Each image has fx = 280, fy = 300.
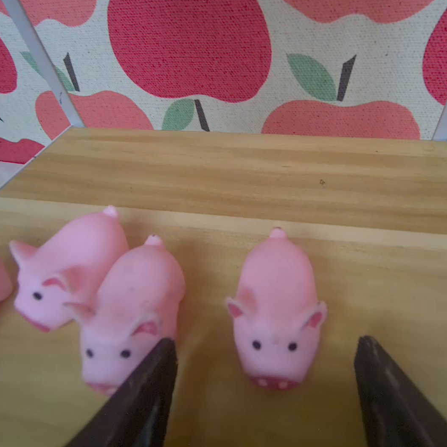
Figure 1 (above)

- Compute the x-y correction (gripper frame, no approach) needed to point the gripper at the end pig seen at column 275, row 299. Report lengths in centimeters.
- 0.5 centimeters right, 1.5 centimeters up.
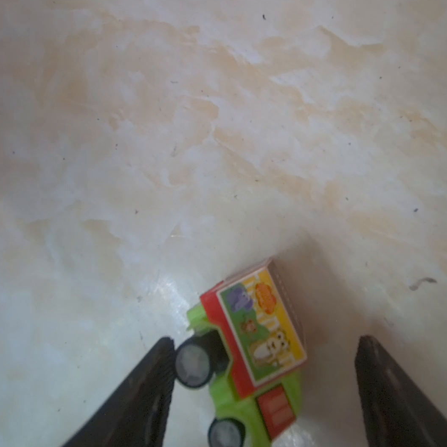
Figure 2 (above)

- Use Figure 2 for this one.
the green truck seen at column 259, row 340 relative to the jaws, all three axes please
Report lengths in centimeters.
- 0.1 centimeters left, 1.1 centimeters up, 0.4 centimeters back.
